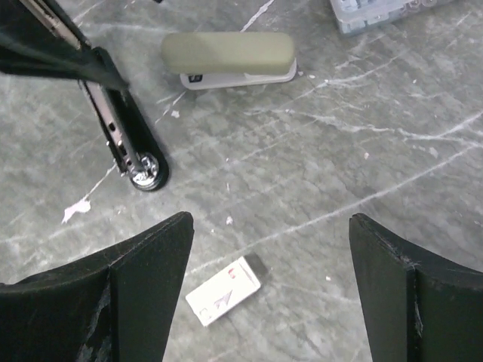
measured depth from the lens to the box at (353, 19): 27.6 centimetres
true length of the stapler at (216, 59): 10.3 centimetres
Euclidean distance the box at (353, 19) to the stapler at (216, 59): 12.2 centimetres
